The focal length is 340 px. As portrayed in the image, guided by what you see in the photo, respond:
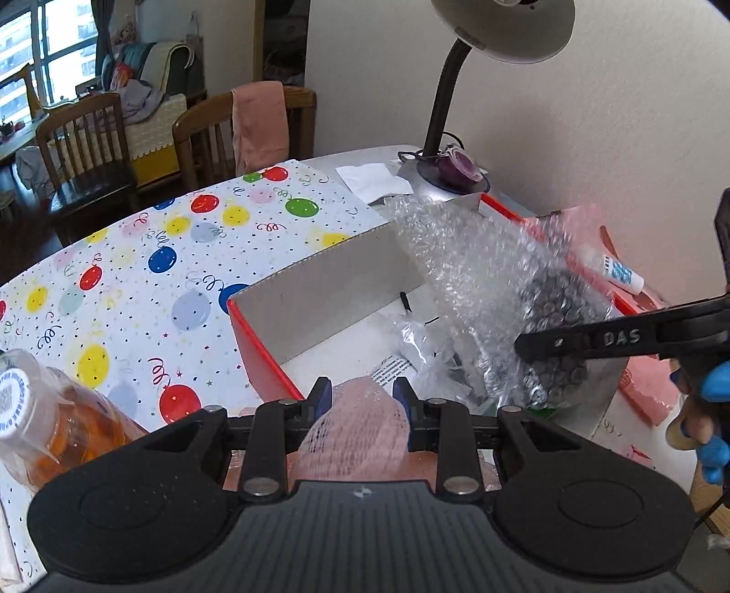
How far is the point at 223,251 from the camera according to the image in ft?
1.293

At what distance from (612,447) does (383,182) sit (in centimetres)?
49.3

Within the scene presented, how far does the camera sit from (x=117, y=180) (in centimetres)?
109.1

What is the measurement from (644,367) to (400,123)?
0.724 meters

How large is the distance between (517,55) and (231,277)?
1.304ft

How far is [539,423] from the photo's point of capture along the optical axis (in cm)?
8.5

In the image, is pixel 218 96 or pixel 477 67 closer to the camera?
pixel 477 67

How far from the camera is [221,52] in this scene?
1391mm

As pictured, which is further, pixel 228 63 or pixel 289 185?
pixel 228 63

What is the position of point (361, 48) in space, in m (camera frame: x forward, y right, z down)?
(0.697, -0.002, -0.654)

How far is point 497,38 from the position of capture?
25.4 cm

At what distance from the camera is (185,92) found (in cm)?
142.1

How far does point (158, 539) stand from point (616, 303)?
35.3cm

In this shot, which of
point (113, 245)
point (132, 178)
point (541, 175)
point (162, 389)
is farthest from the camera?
point (132, 178)

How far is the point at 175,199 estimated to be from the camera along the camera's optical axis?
1.501 feet

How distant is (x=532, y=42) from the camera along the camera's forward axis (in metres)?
0.233

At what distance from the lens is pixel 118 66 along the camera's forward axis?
2.076m

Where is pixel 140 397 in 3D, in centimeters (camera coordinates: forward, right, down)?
(26.0, -20.4, 8.5)

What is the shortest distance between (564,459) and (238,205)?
1.603ft

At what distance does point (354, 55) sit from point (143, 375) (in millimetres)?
872

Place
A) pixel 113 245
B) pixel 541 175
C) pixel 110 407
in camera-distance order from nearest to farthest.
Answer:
1. pixel 110 407
2. pixel 113 245
3. pixel 541 175

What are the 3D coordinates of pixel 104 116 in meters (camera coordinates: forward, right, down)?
(1.061, -1.188, -0.868)
